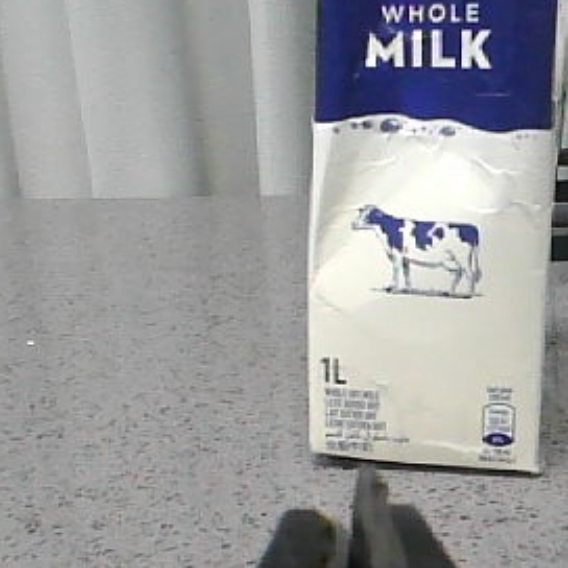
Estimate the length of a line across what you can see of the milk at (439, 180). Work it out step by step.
Physical size ≈ 6.9 cm
Endpoints: (312, 180), (552, 180)
Apparent size = 552 - 312 = 240 px
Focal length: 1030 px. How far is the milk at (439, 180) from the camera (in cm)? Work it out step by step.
Depth = focal length × physical size / apparent size = 1030 × 6.9 / 240 = 29.6 cm
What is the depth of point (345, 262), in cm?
31.2
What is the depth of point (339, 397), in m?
0.327
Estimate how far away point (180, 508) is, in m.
0.320
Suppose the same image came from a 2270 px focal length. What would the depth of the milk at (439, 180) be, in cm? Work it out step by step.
Depth = focal length × physical size / apparent size = 2270 × 6.9 / 240 = 65.3 cm
